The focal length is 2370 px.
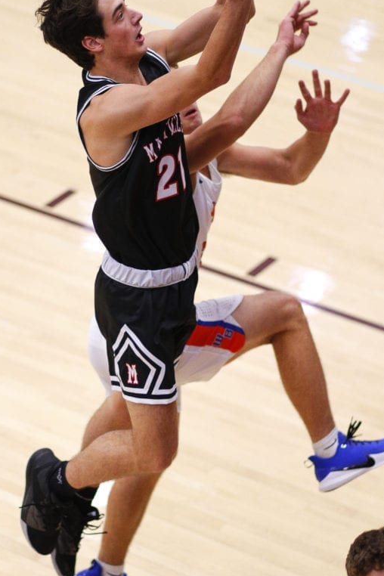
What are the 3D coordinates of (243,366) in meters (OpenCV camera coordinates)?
(0.28, 0.42, 12.70)

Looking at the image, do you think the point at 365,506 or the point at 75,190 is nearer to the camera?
the point at 365,506

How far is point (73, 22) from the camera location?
812 centimetres

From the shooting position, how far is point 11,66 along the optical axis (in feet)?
59.8

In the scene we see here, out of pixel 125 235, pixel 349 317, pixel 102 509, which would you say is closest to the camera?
pixel 125 235

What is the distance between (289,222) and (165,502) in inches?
176

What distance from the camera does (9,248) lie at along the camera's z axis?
46.5 feet

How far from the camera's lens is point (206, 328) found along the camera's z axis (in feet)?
29.8

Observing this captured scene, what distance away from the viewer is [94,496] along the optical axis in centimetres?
1001

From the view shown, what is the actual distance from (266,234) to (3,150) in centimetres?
229

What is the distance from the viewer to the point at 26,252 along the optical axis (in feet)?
46.4

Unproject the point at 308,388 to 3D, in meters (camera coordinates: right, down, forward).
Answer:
(0.46, 0.39, 9.31)

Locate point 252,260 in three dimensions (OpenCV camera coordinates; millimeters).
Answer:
(360, -165, 14220)

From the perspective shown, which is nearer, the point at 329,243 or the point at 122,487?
the point at 122,487

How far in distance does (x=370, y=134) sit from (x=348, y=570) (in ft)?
31.7

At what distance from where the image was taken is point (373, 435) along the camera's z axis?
11689 millimetres

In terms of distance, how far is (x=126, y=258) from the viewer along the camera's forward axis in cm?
861

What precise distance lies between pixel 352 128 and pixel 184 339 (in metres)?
8.54

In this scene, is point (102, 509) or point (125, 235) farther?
point (102, 509)

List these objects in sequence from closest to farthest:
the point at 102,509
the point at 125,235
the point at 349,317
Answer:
the point at 125,235, the point at 102,509, the point at 349,317

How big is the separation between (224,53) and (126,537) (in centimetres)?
270

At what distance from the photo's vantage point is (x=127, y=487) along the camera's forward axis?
31.1ft

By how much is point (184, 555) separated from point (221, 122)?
2.47 metres
